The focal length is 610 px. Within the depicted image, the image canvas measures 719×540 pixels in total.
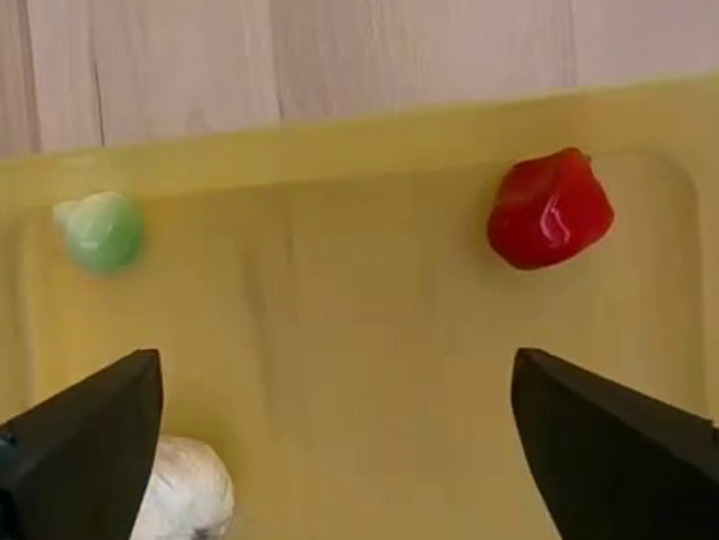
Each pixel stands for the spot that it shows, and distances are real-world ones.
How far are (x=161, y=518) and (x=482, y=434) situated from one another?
0.111 metres

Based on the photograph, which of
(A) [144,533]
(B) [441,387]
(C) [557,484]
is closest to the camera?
(C) [557,484]

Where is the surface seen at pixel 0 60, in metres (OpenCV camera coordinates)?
(-0.145, -0.085, 0.230)

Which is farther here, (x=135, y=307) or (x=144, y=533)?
(x=135, y=307)

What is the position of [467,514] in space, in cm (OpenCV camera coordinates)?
(3.7, 8.5, 21.4)

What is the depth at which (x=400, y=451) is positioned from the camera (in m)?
0.216

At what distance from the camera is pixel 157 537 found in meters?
0.189

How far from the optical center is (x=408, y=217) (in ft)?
0.689

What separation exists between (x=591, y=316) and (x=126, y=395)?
0.536 feet

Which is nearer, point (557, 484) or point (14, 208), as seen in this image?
point (557, 484)

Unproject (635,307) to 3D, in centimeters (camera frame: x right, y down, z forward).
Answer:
(8.7, 1.2, 20.2)

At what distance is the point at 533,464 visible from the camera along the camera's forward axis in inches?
4.07

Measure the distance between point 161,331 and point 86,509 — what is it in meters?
0.163

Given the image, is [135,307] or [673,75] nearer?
[673,75]

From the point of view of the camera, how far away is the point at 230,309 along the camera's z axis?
0.725 ft

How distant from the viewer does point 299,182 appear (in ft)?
0.703

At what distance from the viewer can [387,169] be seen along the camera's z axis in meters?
0.210

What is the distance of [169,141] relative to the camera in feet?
0.726

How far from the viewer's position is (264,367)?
0.723ft

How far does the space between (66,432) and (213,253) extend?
15.7 centimetres

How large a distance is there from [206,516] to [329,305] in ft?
0.275

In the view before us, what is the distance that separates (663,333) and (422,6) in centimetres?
13.2

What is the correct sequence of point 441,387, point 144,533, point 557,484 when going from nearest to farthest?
point 557,484 → point 144,533 → point 441,387
